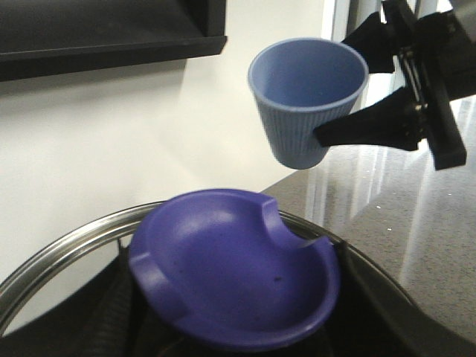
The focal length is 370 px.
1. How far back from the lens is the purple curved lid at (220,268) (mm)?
100
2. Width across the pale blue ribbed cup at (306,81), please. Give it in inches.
3
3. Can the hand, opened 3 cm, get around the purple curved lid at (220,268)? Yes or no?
No
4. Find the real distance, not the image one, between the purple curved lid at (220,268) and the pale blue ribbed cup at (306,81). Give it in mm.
247
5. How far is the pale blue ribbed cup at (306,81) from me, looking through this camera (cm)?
32
